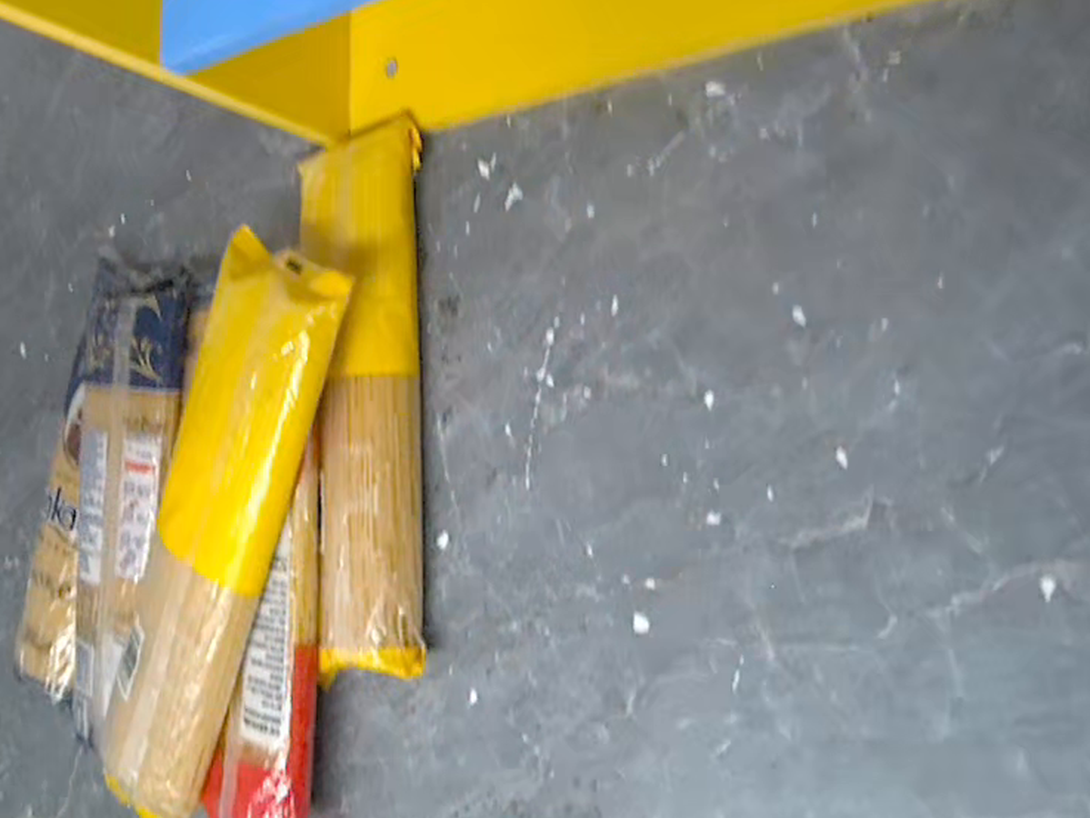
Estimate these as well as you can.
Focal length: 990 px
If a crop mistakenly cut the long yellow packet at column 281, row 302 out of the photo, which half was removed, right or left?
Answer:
Left
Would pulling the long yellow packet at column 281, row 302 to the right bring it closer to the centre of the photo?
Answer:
Yes
